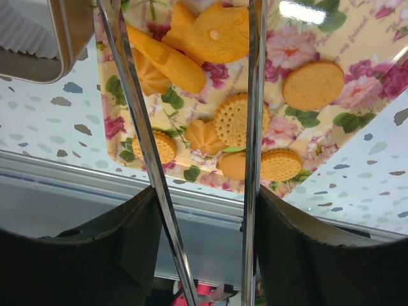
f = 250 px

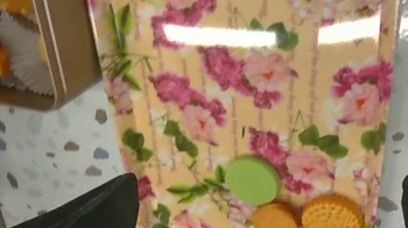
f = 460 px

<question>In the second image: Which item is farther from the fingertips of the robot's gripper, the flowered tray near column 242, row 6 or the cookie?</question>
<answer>cookie</answer>
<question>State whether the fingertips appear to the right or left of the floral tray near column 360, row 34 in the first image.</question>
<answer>left</answer>
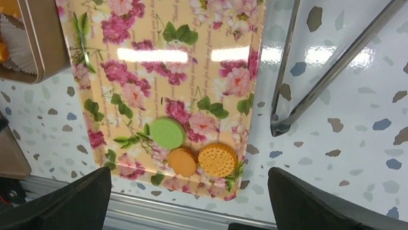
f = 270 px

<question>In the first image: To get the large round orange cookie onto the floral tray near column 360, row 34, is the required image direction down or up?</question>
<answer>up</answer>
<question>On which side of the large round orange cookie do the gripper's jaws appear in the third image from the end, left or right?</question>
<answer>left</answer>
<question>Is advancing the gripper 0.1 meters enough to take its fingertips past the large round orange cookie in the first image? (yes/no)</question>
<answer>yes</answer>
